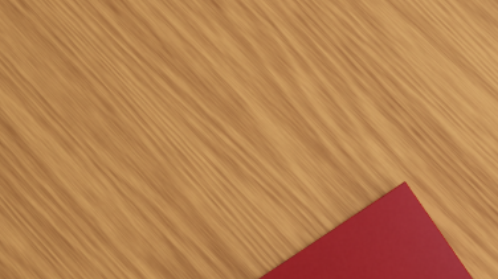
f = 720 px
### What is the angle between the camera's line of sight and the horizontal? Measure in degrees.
77 degrees.

